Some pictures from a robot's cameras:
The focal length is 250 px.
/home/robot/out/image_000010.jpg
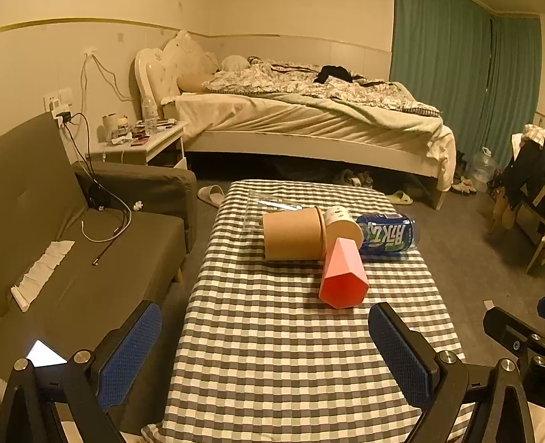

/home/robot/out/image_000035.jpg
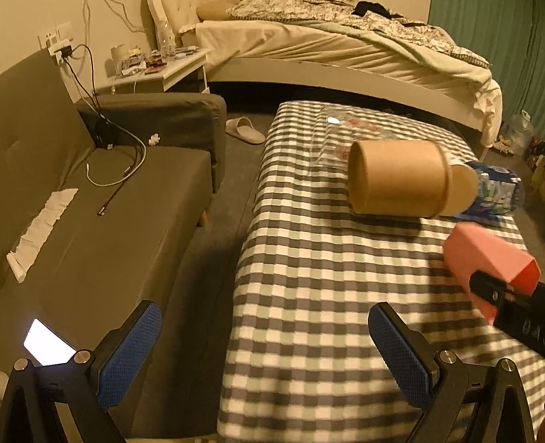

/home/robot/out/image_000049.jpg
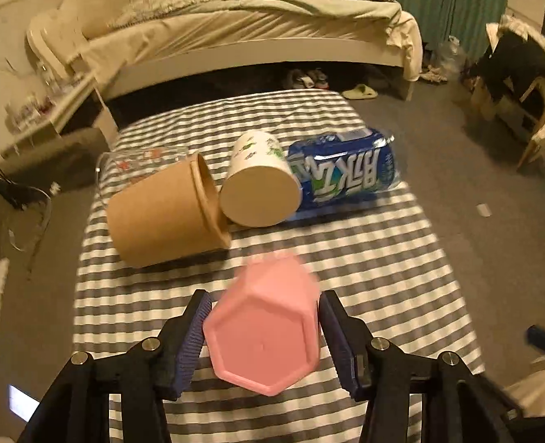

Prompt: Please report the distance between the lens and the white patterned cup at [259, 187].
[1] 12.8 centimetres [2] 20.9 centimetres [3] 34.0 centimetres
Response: 2

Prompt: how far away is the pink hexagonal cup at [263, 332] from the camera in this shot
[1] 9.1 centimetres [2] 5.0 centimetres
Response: 1

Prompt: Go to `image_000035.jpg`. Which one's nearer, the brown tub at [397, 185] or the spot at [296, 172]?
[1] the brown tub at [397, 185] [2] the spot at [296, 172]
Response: 1

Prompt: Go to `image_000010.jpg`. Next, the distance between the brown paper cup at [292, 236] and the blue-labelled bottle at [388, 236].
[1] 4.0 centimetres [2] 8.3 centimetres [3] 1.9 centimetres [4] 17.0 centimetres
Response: 4

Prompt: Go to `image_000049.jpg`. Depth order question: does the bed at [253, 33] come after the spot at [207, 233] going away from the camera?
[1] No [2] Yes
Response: 2

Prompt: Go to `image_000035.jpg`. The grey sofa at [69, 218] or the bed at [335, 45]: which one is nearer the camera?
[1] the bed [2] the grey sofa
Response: 2

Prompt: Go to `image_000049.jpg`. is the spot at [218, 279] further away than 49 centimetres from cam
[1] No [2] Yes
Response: 1

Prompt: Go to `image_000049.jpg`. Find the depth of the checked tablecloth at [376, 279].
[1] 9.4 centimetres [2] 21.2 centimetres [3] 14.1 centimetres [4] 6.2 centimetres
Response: 2

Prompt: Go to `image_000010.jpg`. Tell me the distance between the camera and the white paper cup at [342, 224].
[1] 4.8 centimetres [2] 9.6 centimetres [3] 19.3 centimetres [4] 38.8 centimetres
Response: 4

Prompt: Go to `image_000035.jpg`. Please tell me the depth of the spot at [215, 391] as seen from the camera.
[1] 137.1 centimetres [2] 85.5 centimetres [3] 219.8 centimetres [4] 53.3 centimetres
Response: 4

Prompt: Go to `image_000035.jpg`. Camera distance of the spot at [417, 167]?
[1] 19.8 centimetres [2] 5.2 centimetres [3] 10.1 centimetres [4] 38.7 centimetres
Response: 1

